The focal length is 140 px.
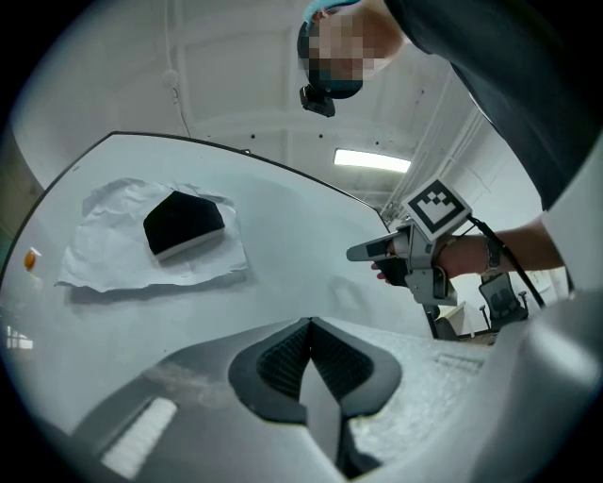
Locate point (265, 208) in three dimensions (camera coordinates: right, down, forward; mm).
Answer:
(-89, -82, 304)

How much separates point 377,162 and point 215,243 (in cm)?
210.7

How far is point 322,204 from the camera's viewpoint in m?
0.447

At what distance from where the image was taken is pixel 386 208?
2858mm

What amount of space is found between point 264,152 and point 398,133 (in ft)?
8.079

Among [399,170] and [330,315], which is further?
[399,170]

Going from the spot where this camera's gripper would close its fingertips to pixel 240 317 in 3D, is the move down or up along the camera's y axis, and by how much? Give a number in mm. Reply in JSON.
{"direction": "down", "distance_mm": 43}

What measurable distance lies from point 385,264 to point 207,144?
56.8cm

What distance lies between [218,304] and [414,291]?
261mm

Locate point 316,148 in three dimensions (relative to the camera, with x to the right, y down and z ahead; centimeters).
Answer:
(18.5, -166.9, 217.8)

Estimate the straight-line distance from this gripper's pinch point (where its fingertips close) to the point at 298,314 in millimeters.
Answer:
115

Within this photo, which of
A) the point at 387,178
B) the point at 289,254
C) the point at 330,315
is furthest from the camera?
the point at 387,178

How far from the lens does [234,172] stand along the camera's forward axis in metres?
0.320

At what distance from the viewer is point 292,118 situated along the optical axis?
1.720m

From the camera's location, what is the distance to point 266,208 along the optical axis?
0.304 meters

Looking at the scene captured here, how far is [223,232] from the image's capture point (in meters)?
0.213

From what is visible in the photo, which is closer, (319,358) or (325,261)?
(319,358)

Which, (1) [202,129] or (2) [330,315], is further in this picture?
(1) [202,129]

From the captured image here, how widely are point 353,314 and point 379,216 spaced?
0.602 meters

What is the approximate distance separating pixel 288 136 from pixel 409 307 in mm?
2570

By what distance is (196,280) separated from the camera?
0.509 ft

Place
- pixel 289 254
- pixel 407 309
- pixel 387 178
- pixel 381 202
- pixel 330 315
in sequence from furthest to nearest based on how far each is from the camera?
1. pixel 381 202
2. pixel 387 178
3. pixel 407 309
4. pixel 289 254
5. pixel 330 315

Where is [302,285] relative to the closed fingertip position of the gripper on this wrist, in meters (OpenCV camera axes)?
(-0.012, 0.018, 0.134)

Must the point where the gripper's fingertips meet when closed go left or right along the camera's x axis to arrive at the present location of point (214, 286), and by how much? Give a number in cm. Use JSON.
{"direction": "left", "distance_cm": 13.2}

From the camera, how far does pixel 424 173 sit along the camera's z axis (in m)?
2.216

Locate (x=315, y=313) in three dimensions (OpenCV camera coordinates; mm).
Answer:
(16, 115, 224)

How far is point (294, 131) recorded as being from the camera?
1.896 meters
